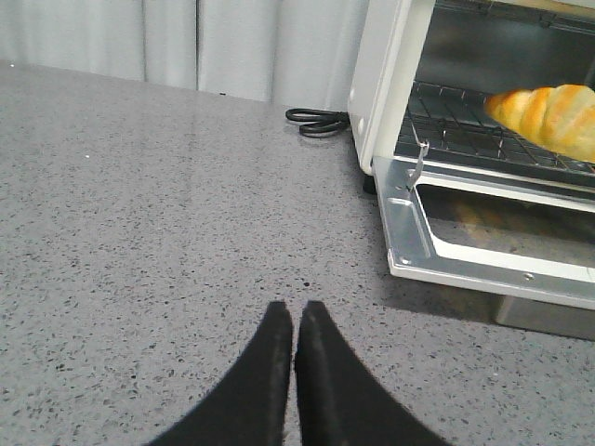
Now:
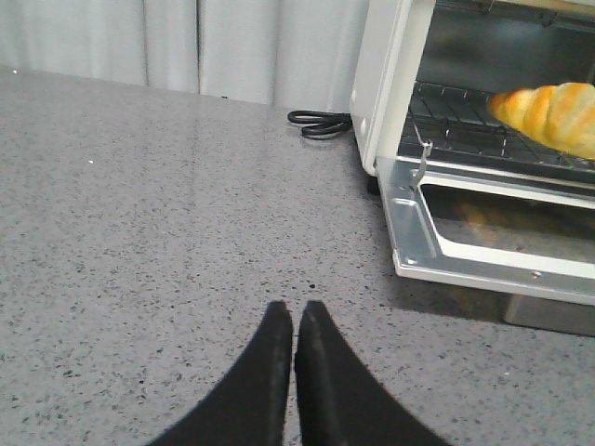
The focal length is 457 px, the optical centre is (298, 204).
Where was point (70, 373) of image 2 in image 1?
[62, 366]
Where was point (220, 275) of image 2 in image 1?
[215, 272]
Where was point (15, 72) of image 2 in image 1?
[12, 65]
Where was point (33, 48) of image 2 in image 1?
[32, 42]
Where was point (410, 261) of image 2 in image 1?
[404, 261]
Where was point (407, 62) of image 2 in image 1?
[405, 62]
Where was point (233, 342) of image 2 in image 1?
[226, 338]
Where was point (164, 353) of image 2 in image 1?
[156, 348]
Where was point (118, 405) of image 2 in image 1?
[110, 400]
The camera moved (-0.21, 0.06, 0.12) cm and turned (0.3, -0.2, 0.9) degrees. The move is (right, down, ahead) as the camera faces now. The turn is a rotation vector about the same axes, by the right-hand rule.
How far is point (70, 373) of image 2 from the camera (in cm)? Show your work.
Match in image 1: (62, 366)
Lens distortion: small
Without the rotation = (62, 366) rotated by (-0.3, 0.2, -0.9) degrees = (66, 372)
Disparity in x = 66 - 70 = -4 px, too small to triangulate
Depth by eye ≈ 21.7 cm
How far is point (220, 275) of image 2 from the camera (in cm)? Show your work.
Match in image 1: (215, 272)
Lens distortion: small
Without the rotation = (215, 272) rotated by (-0.3, 0.2, -0.9) degrees = (218, 276)
Disparity in x = 218 - 220 = -2 px, too small to triangulate
Depth by eye ≈ 29.6 cm
